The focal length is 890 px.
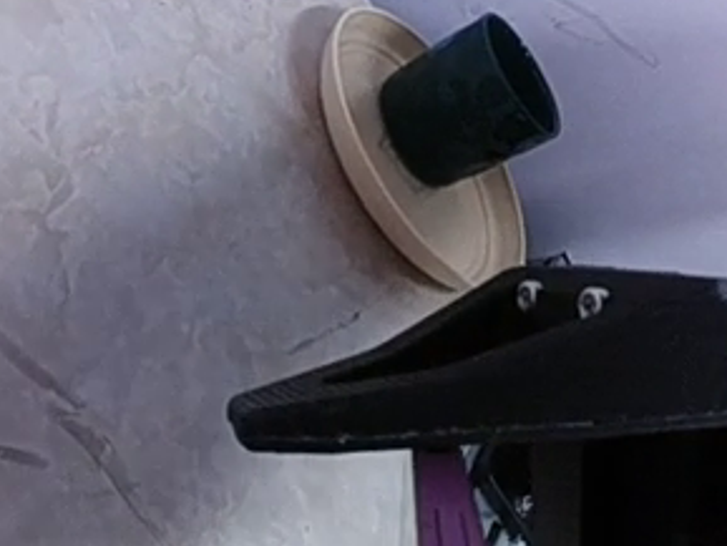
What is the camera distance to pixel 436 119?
532 mm

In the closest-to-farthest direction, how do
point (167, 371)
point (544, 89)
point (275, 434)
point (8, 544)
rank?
point (275, 434) → point (8, 544) → point (167, 371) → point (544, 89)

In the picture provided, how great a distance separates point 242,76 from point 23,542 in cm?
27.7

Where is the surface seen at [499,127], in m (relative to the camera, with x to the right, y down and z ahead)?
(0.080, -0.087, 0.522)

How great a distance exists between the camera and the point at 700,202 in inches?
26.63

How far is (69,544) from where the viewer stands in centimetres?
26.0

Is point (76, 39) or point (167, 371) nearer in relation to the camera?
point (167, 371)

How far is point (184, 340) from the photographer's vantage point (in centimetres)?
34.1

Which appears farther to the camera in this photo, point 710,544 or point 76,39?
point 76,39

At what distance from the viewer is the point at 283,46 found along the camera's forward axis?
50.1 cm

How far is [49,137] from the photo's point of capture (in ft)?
1.068

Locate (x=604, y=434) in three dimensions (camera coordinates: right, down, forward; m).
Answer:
(0.036, 0.024, 0.129)

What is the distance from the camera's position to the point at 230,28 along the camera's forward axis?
18.18 inches

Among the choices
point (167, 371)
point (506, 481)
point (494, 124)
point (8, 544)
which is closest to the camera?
point (8, 544)

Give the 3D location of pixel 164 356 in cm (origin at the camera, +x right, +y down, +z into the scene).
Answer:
(-7.5, 3.1, 33.0)

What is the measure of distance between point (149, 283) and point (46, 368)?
66 millimetres

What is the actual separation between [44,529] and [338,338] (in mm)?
197

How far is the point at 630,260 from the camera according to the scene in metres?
0.715

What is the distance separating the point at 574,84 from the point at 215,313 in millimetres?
423

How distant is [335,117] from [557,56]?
0.274 metres

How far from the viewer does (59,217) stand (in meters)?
0.313

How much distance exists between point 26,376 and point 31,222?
59mm

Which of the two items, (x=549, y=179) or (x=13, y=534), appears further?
(x=549, y=179)
